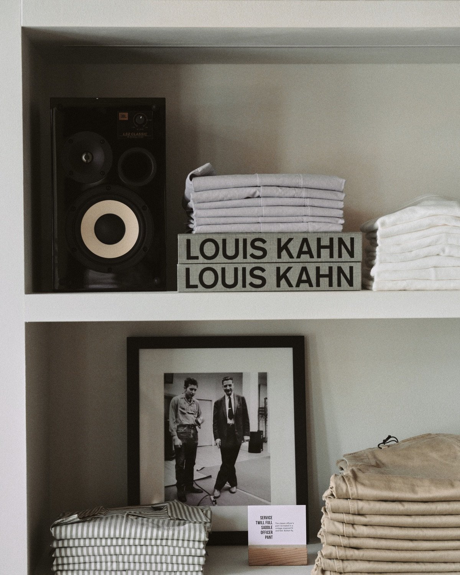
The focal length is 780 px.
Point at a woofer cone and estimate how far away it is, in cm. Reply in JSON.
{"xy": [109, 228], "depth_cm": 129.3}
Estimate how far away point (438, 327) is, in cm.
151.7
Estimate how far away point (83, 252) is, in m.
1.29
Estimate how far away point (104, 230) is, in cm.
129.3
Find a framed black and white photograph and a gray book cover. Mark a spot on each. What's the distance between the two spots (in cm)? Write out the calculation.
Framed black and white photograph: at (217, 425), depth ~ 148.3 cm
Gray book cover: at (269, 247), depth ~ 126.1 cm
Offset across the image ~ 33.8 cm
Depth offset = 148.3 - 126.1 = 22.2 cm
Total distance = sqrt(offset across the image**2 + depth offset**2) = sqrt(33.8**2 + 22.2**2) = 40.4 cm
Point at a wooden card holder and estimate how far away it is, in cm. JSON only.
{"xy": [278, 555], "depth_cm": 135.8}
